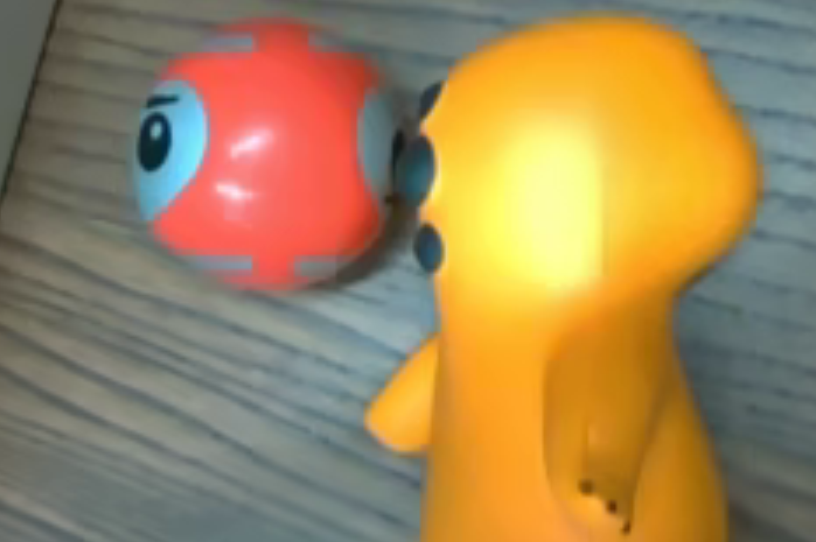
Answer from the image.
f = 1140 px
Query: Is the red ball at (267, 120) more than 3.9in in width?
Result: no
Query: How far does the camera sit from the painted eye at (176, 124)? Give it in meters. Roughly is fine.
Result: 0.23m
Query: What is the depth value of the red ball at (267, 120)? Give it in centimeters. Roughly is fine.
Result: 23cm
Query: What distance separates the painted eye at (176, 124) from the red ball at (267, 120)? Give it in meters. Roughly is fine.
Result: 0.02m
